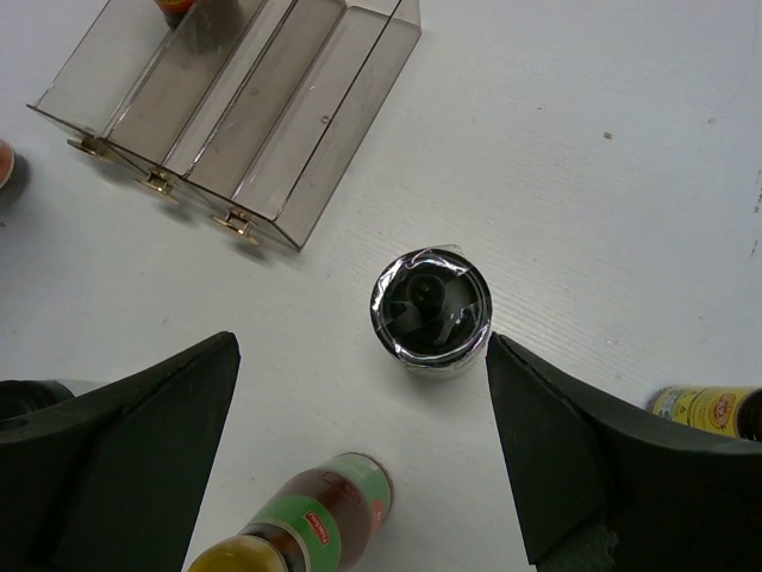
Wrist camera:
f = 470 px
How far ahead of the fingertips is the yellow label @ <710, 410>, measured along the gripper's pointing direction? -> 0.020 metres
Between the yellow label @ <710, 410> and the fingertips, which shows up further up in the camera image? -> The fingertips
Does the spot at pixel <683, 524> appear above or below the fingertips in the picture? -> Below
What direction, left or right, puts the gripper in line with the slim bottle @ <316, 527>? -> Left
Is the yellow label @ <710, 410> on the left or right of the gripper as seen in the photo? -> Right
